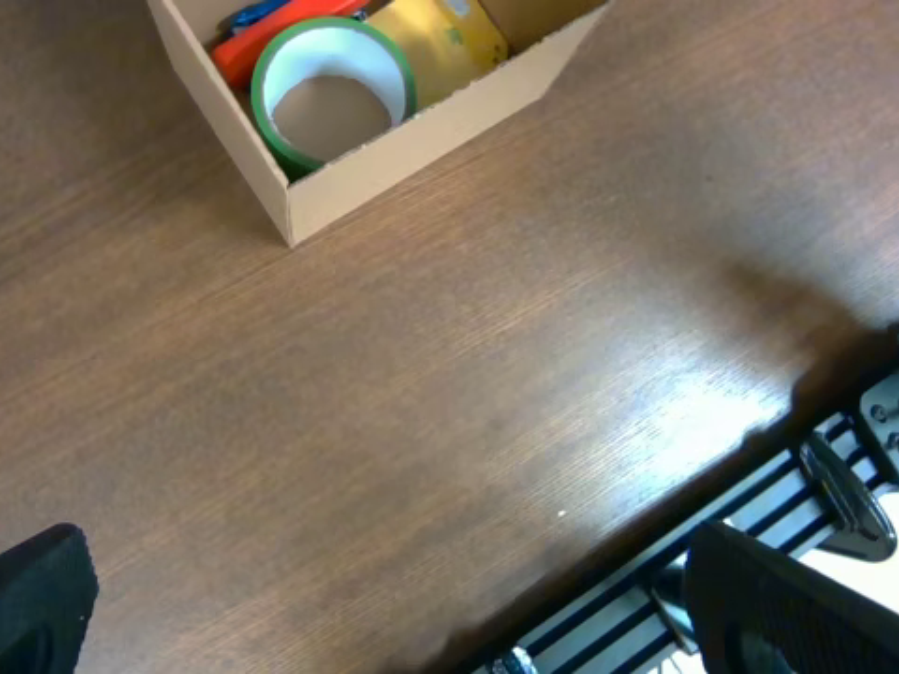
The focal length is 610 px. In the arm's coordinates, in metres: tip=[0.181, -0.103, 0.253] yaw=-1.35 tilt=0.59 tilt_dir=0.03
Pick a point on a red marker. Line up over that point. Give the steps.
Red marker: pixel (235, 57)
Where the gripper would land: (337, 449)
Offset right in the image ≈ -0.062 m
Offset up in the image ≈ 0.220 m
Image right, in the arm's axes = (cos(yaw), sin(yaw)) = (cos(-1.35), sin(-1.35)) = (0.219, -0.976)
Image up, in the arm's axes = (-sin(yaw), cos(yaw)) = (0.976, 0.219)
Move = offset right × image right + offset up × image up = -0.062 × (0.219, -0.976) + 0.220 × (0.976, 0.219) = (0.201, 0.109) m
New position = tip + move = (0.181, -0.103) + (0.201, 0.109) = (0.382, 0.006) m
Length of the move = √(0.201² + 0.109²) = 0.229 m
Lined up to begin with (within 0.02 m)? 0.229 ≥ 0.02, so no
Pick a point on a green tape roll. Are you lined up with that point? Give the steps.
Green tape roll: pixel (330, 47)
Where the gripper would land: (337, 449)
Offset right in the image ≈ -0.009 m
Offset up in the image ≈ 0.228 m
Image right, in the arm's axes = (cos(yaw), sin(yaw)) = (cos(-1.35), sin(-1.35)) = (0.219, -0.976)
Image up, in the arm's axes = (-sin(yaw), cos(yaw)) = (0.976, 0.219)
Move = offset right × image right + offset up × image up = -0.009 × (0.219, -0.976) + 0.228 × (0.976, 0.219) = (0.221, 0.059) m
New position = tip + move = (0.181, -0.103) + (0.221, 0.059) = (0.402, -0.044) m
Length of the move = √(0.221² + 0.059²) = 0.229 m
Lined up (within 0.02 m)? 0.229 ≥ 0.02, so no
